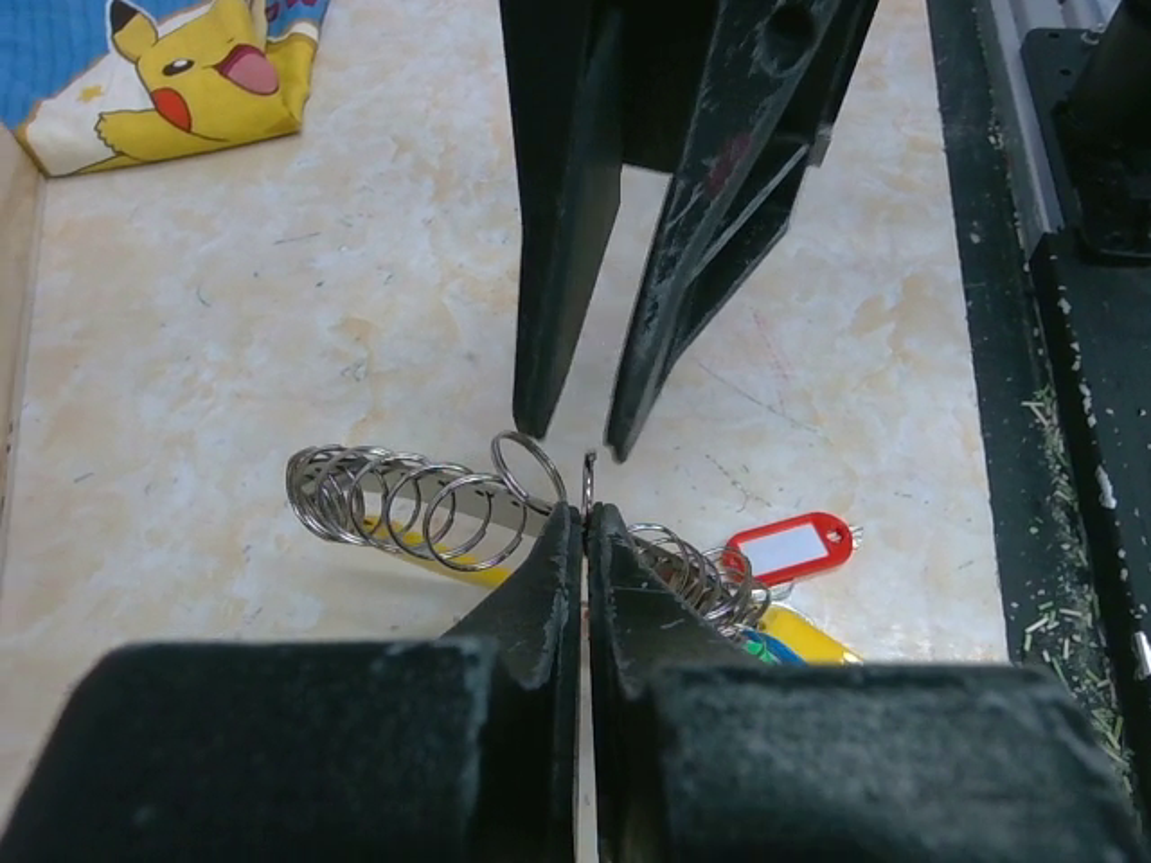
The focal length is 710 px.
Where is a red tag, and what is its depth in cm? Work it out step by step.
Position in the image: (810, 543)
Edge pixels: (748, 561), (850, 533)
Apparent size = √((850 - 748)² + (561 - 533)²) = 106 px
Real size ≈ 4.1 cm
Depth = focal length × real size / apparent size = 710 × 4.1 / 106 = 27.5 cm
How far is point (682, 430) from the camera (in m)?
0.288
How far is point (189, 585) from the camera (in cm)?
26.0
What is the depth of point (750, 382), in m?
0.300
